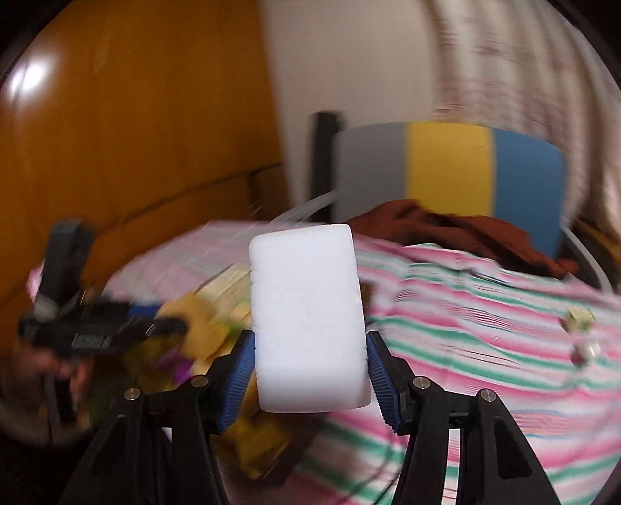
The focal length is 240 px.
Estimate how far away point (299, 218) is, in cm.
95.1
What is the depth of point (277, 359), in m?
0.105
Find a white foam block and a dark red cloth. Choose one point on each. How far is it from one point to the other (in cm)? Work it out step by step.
White foam block: at (305, 288), depth ≈ 11.3 cm
Dark red cloth: at (399, 222), depth ≈ 61.8 cm
Difference across the image ≈ 29.2 cm
Depth difference = 61.8 - 11.3 = 50.5 cm
Straight-line distance = sqrt(difference across the image^2 + depth difference^2) = sqrt(29.2^2 + 50.5^2) = 58.3 cm
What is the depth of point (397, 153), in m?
0.901
